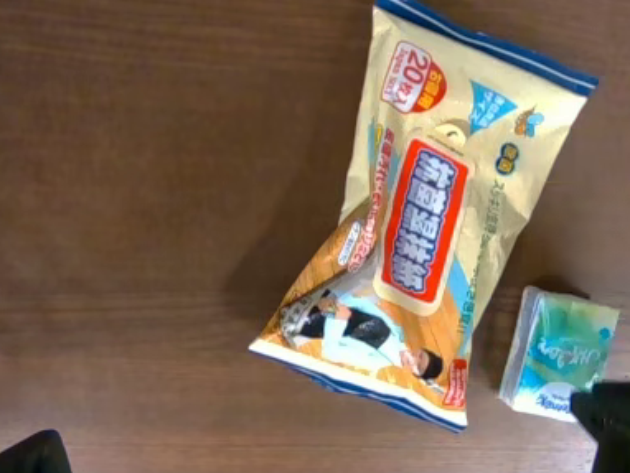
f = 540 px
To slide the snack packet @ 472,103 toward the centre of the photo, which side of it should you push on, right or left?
right
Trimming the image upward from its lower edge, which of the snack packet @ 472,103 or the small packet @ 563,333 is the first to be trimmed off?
the small packet
